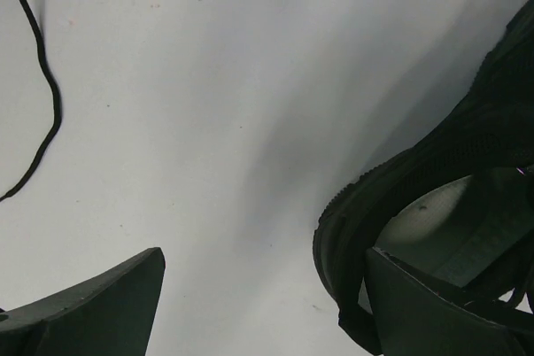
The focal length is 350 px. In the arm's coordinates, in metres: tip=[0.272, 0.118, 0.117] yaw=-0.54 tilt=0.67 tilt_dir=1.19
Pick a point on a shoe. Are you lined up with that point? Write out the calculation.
Shoe: pixel (453, 192)
Where the gripper would land if it went straight down: (281, 205)
Error right in the image: about 0.108 m
Error up in the image: about 0.015 m
Image right, in the arm's axes = (cos(yaw), sin(yaw)) = (cos(-0.54), sin(-0.54)) = (0.858, -0.514)
Image up, in the arm's axes = (-sin(yaw), cos(yaw)) = (0.514, 0.858)
Move = error right * image right + error up * image up = 0.108 * (0.858, -0.514) + 0.015 * (0.514, 0.858) = (0.100, -0.043) m
Target = tip + move = (0.272, 0.118) + (0.100, -0.043) = (0.372, 0.075) m
Distance to move = sqrt(0.100^2 + (-0.043)^2) = 0.109 m
Lined up (within 0.02 m)? 0.109 >= 0.02, so no
